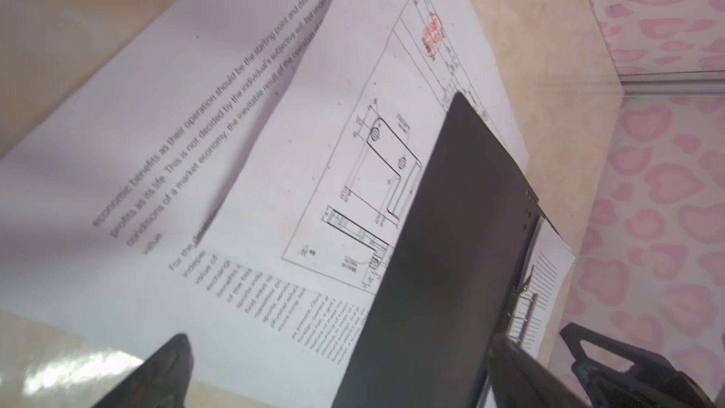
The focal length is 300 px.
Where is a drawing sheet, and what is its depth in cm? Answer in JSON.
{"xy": [313, 211], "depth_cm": 16.6}
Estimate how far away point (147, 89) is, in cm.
10.9
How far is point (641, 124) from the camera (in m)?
0.616
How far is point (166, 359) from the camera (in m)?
0.082
